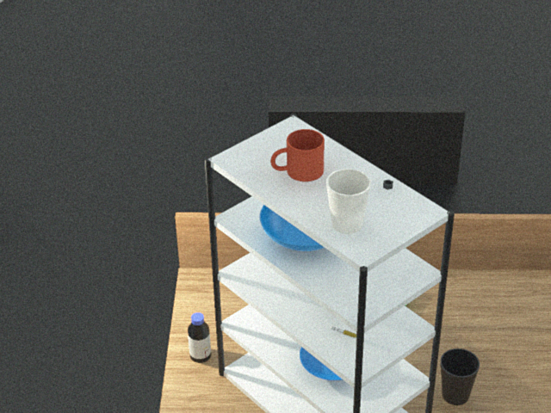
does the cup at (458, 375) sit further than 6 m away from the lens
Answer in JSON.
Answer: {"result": false}
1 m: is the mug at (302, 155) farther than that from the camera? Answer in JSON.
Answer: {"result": true}
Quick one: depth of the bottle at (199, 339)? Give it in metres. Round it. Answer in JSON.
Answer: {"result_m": 2.7}
